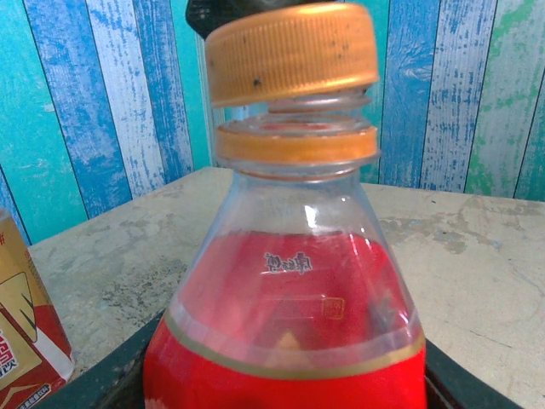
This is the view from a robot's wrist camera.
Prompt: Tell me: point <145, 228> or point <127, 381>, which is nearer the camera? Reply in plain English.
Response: The nearer one is point <127, 381>.

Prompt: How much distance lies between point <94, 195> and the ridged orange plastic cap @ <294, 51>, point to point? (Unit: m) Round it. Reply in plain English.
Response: Estimated: 0.59m.

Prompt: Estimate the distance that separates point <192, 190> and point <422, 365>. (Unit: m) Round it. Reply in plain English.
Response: Best guess: 0.62m.

